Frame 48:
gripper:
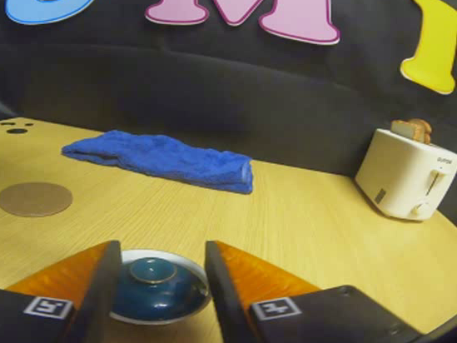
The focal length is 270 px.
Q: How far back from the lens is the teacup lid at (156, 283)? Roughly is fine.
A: 132 mm.
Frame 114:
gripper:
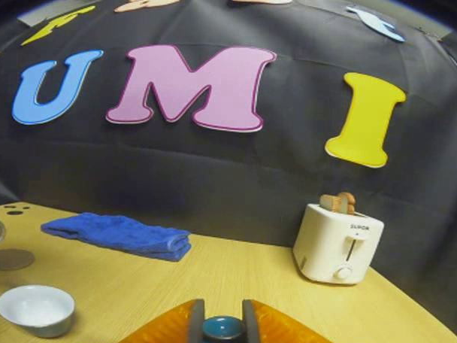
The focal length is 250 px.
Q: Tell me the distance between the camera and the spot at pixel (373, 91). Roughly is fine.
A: 559 mm.
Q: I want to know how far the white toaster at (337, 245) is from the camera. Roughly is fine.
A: 377 mm.
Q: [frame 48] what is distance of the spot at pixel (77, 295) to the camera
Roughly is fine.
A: 79 mm.
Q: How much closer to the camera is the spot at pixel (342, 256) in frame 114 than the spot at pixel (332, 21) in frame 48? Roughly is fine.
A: 95 mm.
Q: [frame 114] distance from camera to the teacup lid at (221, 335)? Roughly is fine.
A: 91 mm.
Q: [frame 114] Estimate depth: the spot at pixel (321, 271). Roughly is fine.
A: 391 mm.
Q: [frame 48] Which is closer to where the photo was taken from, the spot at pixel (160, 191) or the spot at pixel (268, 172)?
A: The spot at pixel (160, 191).
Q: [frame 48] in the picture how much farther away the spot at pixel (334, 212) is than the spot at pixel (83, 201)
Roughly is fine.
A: 129 mm.
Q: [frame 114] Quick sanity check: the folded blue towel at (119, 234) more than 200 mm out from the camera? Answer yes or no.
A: Yes.
